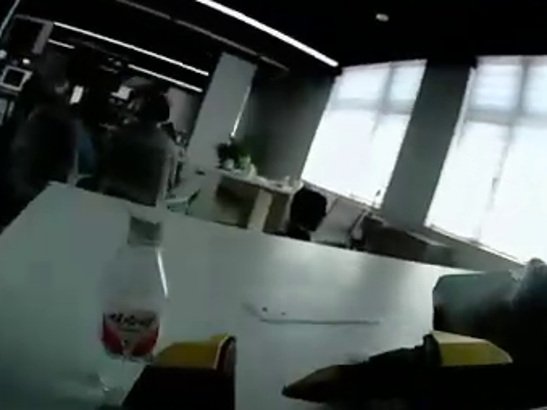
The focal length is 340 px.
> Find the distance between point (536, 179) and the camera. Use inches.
I'd say 82.7 inches.
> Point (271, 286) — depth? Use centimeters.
Approximately 70.7 centimeters.
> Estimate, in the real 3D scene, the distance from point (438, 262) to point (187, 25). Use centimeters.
roughly 473.8 centimeters
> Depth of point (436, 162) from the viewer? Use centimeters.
About 301.3 centimeters.
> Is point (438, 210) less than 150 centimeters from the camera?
no
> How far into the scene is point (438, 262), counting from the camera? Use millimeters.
About 2525 millimeters from the camera.
